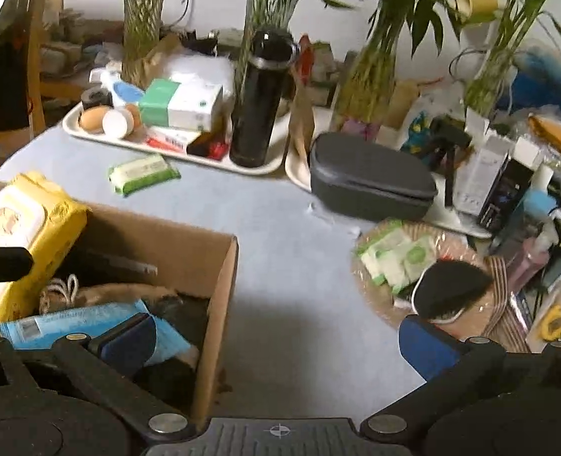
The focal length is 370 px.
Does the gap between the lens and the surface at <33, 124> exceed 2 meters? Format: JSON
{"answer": false}
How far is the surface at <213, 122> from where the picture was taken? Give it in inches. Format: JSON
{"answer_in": 24.4}
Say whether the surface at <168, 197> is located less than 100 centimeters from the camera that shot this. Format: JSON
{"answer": true}
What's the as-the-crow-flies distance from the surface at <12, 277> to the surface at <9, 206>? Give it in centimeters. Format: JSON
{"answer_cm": 16.2}
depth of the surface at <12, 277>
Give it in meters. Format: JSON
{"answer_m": 0.129}
